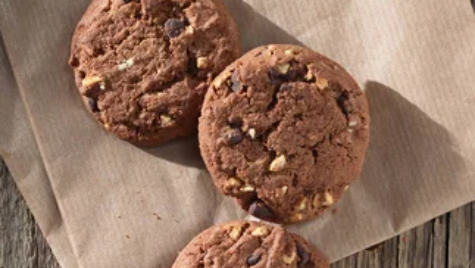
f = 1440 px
need width of the cookie with nuts near (284, 133)
Answer: 65 mm
Now find how far the round cookie near (152, 53) is from the cookie with nuts near (284, 133).
Answer: 58 mm
